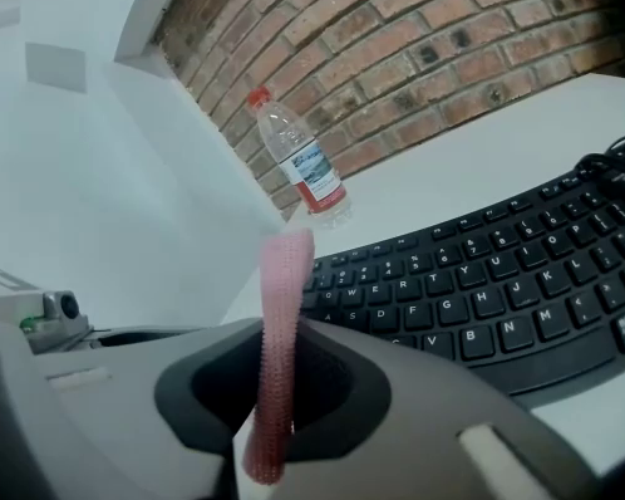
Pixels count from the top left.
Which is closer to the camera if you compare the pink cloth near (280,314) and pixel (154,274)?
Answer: the pink cloth near (280,314)
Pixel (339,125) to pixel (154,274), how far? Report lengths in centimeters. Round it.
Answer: around 51 centimeters
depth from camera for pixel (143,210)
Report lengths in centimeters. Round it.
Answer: around 30 centimeters
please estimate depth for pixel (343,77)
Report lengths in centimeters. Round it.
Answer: around 29 centimeters
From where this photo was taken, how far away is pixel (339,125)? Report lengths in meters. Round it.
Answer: around 0.36 meters
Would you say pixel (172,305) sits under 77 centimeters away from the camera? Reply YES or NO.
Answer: YES
